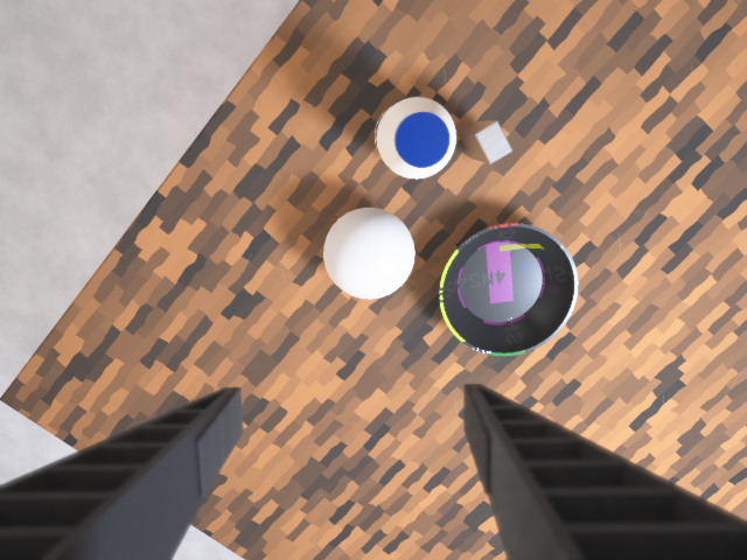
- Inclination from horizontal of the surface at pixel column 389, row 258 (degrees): 25 degrees
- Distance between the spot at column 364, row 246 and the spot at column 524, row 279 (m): 0.145 metres
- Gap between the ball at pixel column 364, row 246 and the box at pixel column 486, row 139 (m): 0.069 metres
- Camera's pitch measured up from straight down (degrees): 16 degrees
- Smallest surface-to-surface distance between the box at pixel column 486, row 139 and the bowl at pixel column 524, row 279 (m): 0.048 metres
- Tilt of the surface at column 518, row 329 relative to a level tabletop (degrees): 52 degrees
